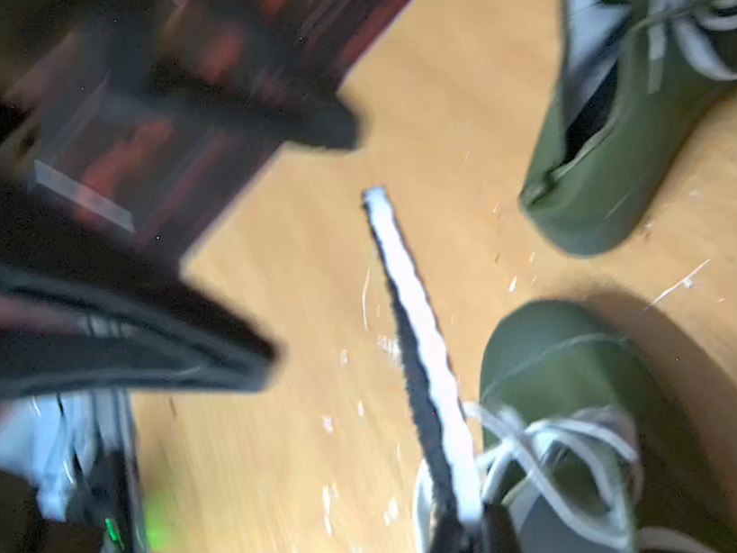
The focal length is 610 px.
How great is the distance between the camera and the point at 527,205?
342 mm

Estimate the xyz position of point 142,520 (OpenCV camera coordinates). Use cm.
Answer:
(-18.0, 18.2, 55.6)

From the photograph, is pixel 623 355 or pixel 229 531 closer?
pixel 623 355

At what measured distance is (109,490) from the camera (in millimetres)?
585

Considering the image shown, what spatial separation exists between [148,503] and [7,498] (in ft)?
0.336

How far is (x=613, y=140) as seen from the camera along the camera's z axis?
31.2 cm

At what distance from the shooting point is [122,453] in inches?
24.26

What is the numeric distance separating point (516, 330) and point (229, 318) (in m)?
0.234

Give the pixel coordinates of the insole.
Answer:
(417, 337)

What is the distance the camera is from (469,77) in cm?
51.5

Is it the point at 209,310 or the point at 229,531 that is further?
the point at 229,531

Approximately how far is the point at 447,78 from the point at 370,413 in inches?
11.11

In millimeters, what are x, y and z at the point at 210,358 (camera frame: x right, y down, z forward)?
(-30, 14, 128)

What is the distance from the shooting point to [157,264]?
4.89 inches

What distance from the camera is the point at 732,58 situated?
11.69 inches

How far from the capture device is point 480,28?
1.757 feet

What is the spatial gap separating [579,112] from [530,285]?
109 mm
